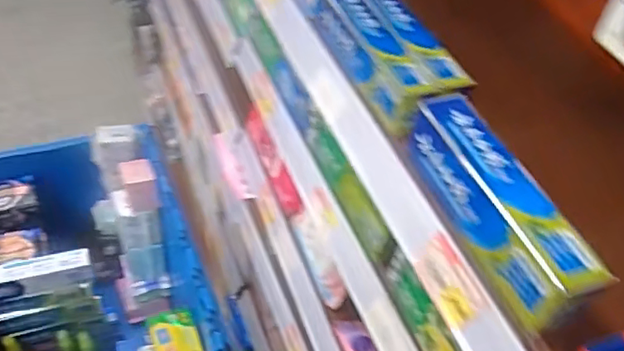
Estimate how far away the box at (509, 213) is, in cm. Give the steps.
Endpoints: (421, 102), (570, 308)
Real span ≈ 18.5 cm
Apparent span = √((570 - 421)² + (308 - 102)²) = 254 px
Focal length ≈ 600 px
Distance from the camera = focal length × real span / apparent span = 600 × 18.5 / 254 = 43.7 cm
